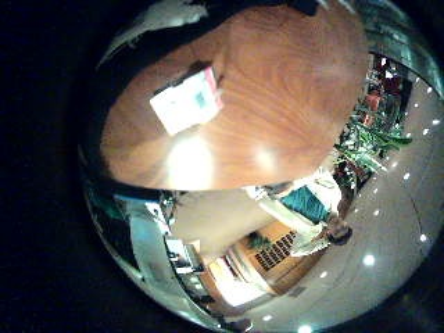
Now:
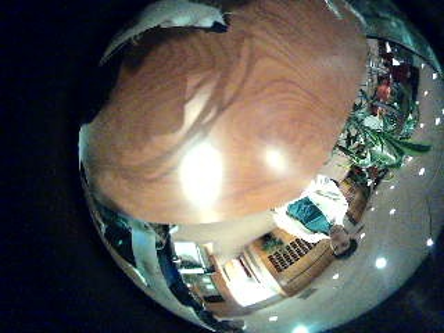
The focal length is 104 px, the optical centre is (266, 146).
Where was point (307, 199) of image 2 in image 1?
[305, 188]
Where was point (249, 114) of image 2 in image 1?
[324, 89]
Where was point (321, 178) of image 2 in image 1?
[319, 168]
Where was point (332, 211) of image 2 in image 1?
[329, 199]
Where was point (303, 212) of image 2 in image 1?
[300, 201]
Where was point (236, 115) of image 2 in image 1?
[320, 87]
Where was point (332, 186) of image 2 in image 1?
[328, 176]
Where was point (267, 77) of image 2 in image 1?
[333, 73]
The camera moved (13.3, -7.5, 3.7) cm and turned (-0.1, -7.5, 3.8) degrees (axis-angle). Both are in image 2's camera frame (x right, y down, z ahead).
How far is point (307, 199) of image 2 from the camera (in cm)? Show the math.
Same point in image 1: (305, 188)
Lens distortion: too large to triangulate
Estimated depth ≈ 66.7 cm
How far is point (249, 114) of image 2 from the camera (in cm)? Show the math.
Same point in image 1: (324, 89)
Lens distortion: too large to triangulate
Estimated depth ≈ 10.4 cm
